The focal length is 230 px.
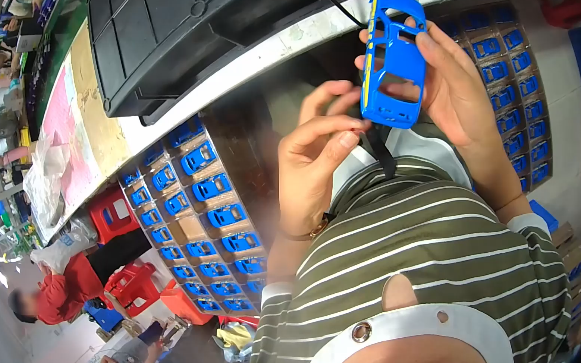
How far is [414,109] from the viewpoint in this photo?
0.152 m

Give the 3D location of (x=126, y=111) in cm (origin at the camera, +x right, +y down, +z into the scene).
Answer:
(-24.4, -10.0, 26.7)

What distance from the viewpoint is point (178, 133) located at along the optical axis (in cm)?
51.0

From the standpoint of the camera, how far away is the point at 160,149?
1.734 feet

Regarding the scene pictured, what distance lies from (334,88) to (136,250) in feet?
5.559

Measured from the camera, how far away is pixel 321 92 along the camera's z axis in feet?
0.673

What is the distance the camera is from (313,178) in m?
0.196

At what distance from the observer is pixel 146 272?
172.0cm

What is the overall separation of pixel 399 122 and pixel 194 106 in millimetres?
277

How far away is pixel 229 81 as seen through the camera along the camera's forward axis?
0.277 m

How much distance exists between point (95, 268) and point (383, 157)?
1.642 meters

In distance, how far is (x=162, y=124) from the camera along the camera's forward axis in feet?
1.081

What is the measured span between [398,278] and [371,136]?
29.0cm

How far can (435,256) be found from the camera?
0.161m

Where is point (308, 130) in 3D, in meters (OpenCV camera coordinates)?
(0.015, -0.043, 0.191)

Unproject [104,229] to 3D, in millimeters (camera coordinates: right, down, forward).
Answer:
(-1197, 342, 1097)

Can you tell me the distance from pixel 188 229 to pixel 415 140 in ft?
2.180

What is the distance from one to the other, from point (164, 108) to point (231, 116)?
0.256 meters
